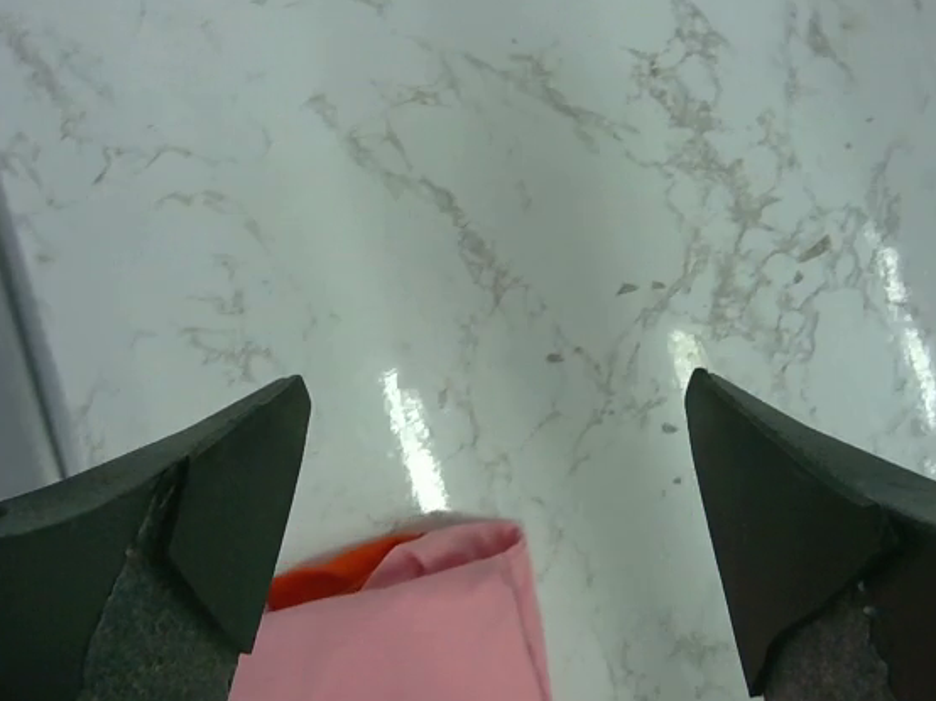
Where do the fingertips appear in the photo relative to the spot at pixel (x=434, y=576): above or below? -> In the photo, the fingertips are above the spot at pixel (x=434, y=576).
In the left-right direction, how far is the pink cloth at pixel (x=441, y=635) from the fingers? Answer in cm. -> 3.1 centimeters left.
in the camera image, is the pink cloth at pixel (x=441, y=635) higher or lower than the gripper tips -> In the camera image, the pink cloth at pixel (x=441, y=635) appears lower than the gripper tips.
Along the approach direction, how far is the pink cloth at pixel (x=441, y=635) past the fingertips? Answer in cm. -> About 1.2 centimeters, forward only.
